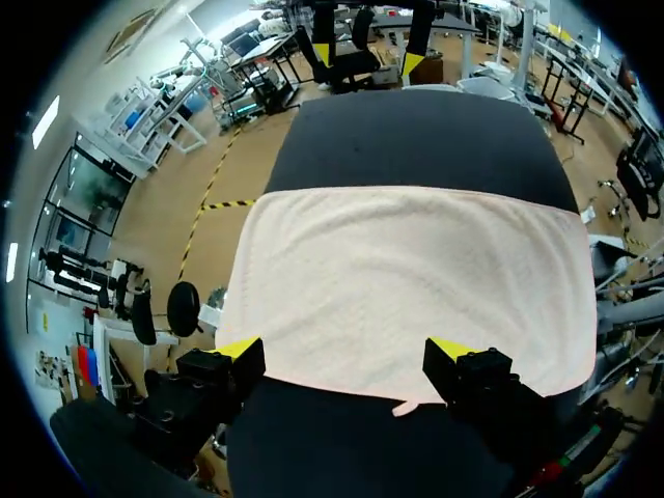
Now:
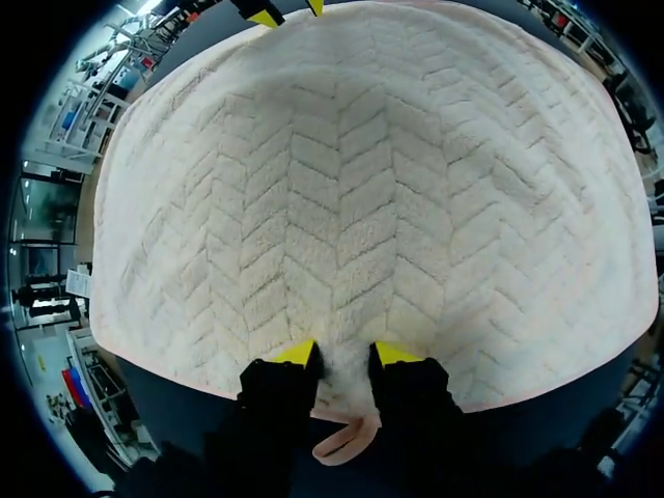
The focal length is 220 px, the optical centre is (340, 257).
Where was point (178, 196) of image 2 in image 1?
[346, 301]
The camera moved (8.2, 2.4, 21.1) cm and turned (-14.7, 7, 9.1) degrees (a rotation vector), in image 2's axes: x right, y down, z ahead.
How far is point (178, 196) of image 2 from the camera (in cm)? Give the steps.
Same point in image 1: (346, 301)
Lens distortion: too large to triangulate
Depth by eye ≈ 11.5 cm
